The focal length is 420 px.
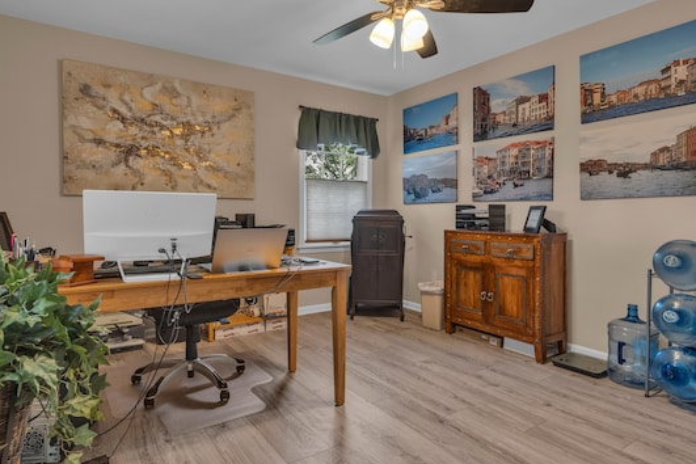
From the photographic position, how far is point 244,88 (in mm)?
4146

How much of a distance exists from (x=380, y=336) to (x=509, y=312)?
1.14 meters

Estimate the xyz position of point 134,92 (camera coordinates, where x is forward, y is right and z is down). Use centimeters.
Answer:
(354, -183, -120)

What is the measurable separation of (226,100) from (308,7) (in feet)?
4.72

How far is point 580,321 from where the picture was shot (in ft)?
11.3

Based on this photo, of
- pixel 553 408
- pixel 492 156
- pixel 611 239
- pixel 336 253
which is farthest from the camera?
pixel 336 253

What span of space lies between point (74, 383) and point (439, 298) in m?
3.52

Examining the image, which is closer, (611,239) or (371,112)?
(611,239)

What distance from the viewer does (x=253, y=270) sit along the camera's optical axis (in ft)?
7.43

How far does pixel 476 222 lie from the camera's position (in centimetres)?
397

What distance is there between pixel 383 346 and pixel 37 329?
120 inches

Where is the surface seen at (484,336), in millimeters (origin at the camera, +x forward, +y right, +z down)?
(3781, 1189, 906)

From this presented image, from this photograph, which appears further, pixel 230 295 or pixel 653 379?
pixel 653 379

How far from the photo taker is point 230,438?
2.16 meters

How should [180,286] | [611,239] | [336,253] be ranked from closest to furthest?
[180,286] < [611,239] < [336,253]

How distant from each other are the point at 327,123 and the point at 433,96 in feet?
3.94

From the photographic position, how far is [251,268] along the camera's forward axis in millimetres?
2263

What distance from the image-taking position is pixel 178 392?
266cm

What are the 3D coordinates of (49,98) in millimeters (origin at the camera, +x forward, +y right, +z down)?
(3230, -2343, -1044)

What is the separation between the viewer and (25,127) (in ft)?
10.3

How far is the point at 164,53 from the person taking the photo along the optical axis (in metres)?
3.69

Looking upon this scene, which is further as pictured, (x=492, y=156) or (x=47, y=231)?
(x=492, y=156)

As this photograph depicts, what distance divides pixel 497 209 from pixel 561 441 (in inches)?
80.0
